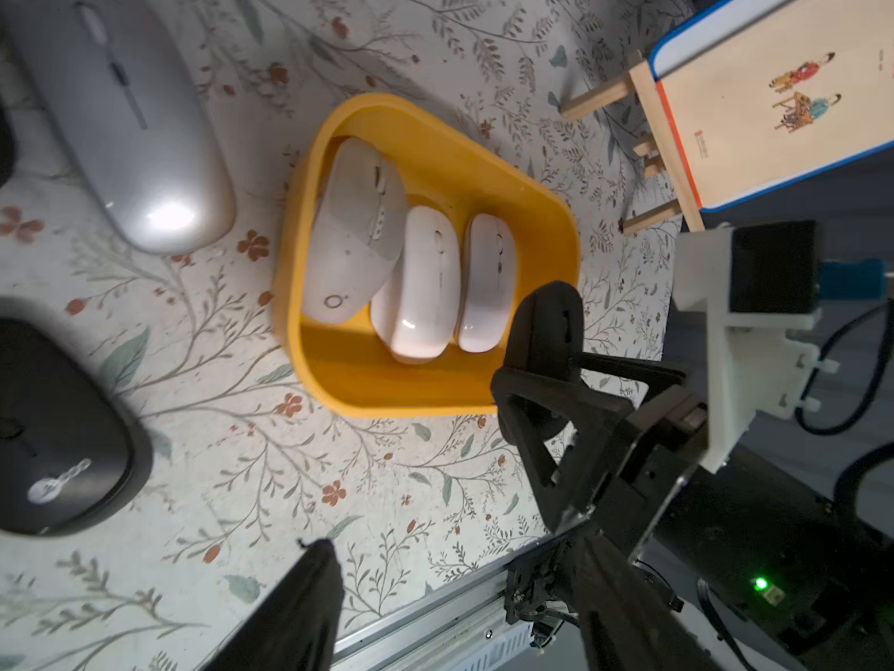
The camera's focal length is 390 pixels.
A graduated filter darkens the photo progressively toward its top edge. Which of the glossy white mouse at pixel x=487, y=247 or the black mouse at pixel x=34, y=451 gets darkened more?
=> the glossy white mouse
Would a small move of the gripper to the camera's right take it farther from the silver mouse at pixel x=92, y=41?
=> yes
To put the black mouse at pixel x=34, y=451 on the opposite side of the glossy white mouse at pixel x=487, y=247 in the camera's view, should it be moved right or left?
=> right
If the gripper moved a little to the right in this view, would it get closer to the black mouse at pixel x=34, y=451?
=> no
Looking from the camera, should the label 'the silver mouse at pixel x=92, y=41 is on the left of the glossy white mouse at pixel x=487, y=247' be rejected?
=> no
Under the convention that brightness falls off with distance from the lens in a depth image, which object shows up more dimly, the glossy white mouse at pixel x=487, y=247 or the black mouse at pixel x=34, y=451?
=> the glossy white mouse
